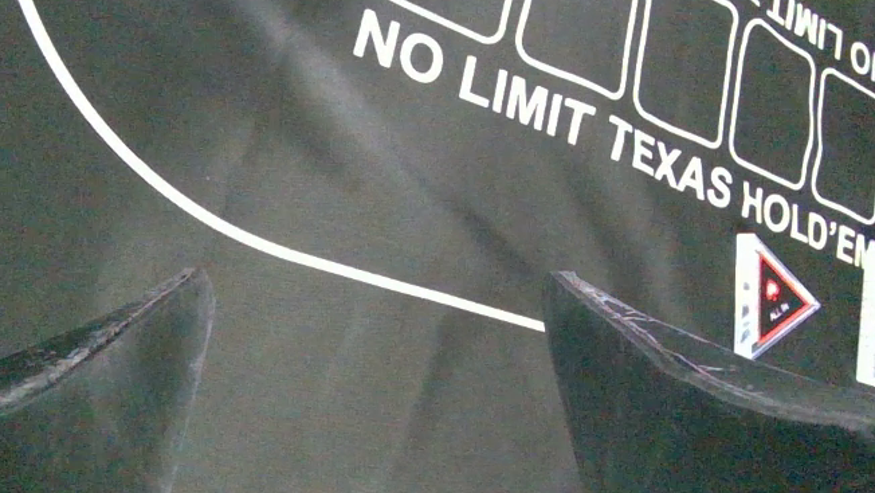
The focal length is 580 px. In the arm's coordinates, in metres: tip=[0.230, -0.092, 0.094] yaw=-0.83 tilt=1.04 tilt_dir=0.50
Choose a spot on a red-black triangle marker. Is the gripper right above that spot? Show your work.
Red-black triangle marker: at (776, 302)
Where the gripper would land: (286, 285)
Gap right in the picture ≈ 0.287 m
Gap up in the picture ≈ -0.011 m
Picture right, in the arm's axes = (cos(yaw), sin(yaw)) = (cos(-0.83), sin(-0.83)) = (0.675, -0.738)
Picture up, in the arm's axes = (-sin(yaw), cos(yaw)) = (0.738, 0.675)
Move = gap right × picture right + gap up × picture up = 0.287 × (0.675, -0.738) + (-0.011) × (0.738, 0.675) = (0.186, -0.219) m
Goal = tip + move = (0.230, -0.092) + (0.186, -0.219) = (0.416, -0.311) m
Length of the move = √(0.186² + (-0.219)²) = 0.287 m
Lined up (within 0.02 m)? 0.287 ≥ 0.02, so no
